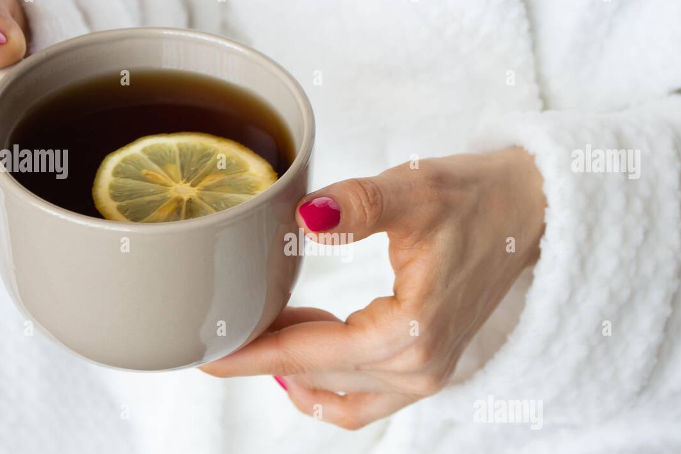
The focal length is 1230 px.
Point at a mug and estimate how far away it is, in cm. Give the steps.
Position in the image: (144, 261)
Opposite edges: (76, 38), (196, 363)
Size in pixels = sqrt((196 - 76)^2 + (363 - 38)^2) = 346 px
True size: about 10.5 cm
Distance = focal length * true size / size in pixels = 1230 * 10.5 / 346 = 37.3 cm
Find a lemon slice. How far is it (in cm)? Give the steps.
Position in the image: (177, 177)
Opposite edges: (92, 187), (271, 167)
Size in pixels = sqrt((271 - 92)^2 + (187 - 167)^2) = 180 px
True size: about 5.8 cm
Distance = focal length * true size / size in pixels = 1230 * 5.8 / 180 = 39.6 cm
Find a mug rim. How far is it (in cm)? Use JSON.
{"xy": [148, 227], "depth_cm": 34.4}
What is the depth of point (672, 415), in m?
0.520
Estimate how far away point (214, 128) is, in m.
0.422
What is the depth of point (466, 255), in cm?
45.1
